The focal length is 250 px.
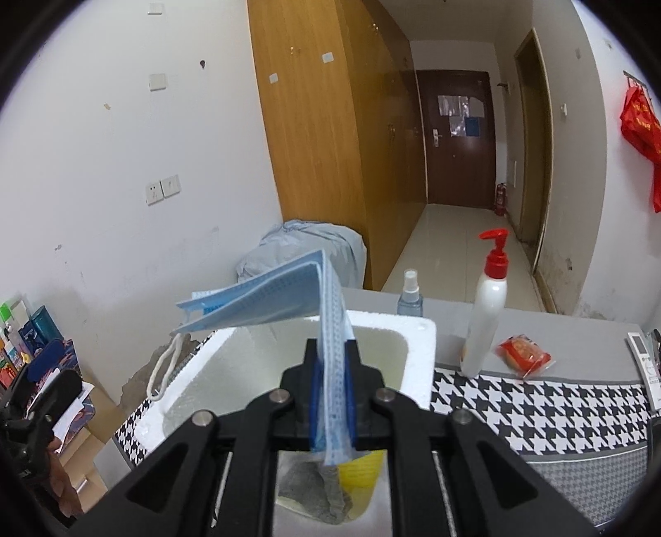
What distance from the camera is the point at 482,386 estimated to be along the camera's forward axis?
0.904ft

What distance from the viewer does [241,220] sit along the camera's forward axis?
4.319 ft

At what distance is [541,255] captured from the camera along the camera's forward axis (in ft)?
4.823

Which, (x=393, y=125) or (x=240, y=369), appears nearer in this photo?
(x=240, y=369)

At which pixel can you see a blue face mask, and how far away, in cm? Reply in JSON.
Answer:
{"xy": [331, 359], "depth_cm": 9.4}

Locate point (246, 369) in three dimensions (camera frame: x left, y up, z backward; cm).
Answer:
(7.8, -8.1, -21.5)

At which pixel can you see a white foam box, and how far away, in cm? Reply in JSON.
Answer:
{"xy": [422, 351], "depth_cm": 15.8}

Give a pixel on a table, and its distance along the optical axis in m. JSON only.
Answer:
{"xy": [537, 322], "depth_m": 0.337}

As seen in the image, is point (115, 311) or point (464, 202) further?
point (464, 202)

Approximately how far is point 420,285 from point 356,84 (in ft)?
4.627

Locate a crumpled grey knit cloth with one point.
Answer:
(310, 492)

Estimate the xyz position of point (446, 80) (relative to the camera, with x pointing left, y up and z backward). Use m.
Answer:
(-1.558, 2.696, -2.331)

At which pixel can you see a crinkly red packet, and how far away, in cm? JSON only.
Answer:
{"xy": [523, 351], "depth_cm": 27.7}

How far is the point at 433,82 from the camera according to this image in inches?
95.91

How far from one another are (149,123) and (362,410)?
122.5cm

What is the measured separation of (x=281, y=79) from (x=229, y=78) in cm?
30.1

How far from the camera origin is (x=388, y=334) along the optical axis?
0.601 ft

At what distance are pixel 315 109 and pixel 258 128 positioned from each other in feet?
1.209

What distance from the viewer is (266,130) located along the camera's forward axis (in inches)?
51.67

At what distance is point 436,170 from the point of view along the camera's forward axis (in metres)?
3.143

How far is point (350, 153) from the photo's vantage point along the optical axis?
1194 mm

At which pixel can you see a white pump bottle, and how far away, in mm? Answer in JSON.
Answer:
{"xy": [488, 314], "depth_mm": 240}

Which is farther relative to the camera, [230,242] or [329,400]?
[230,242]
